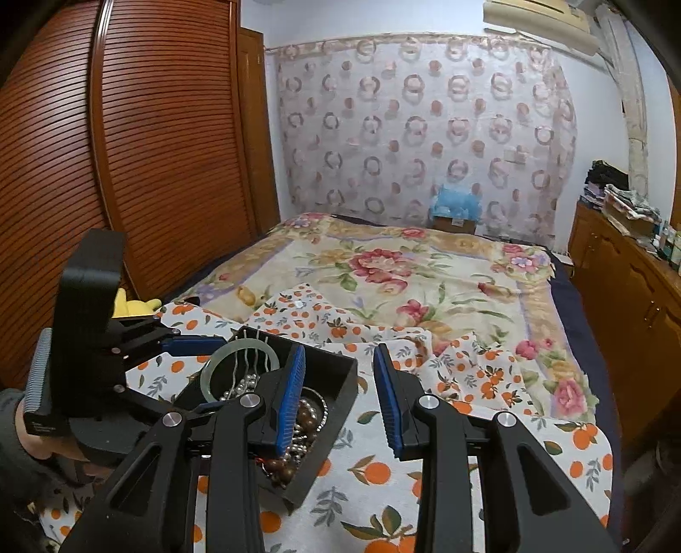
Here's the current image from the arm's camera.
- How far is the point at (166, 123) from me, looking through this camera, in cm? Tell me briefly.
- Measured from the camera, the point at (166, 123) is 67.9 cm away.
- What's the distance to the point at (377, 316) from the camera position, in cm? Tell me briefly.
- The point at (377, 316) is at a depth of 76.9 cm.
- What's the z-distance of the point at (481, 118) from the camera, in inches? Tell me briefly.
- The distance from the camera to the point at (481, 118) is 52.2 in.
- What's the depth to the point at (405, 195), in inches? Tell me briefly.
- Looking through the camera, the point at (405, 195) is about 73.3 in away.
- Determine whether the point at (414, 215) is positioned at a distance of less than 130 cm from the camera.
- No.
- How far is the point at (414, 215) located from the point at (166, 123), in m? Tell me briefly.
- A string stretched from the point at (414, 215) to the point at (166, 123) would measure 1.750 m.
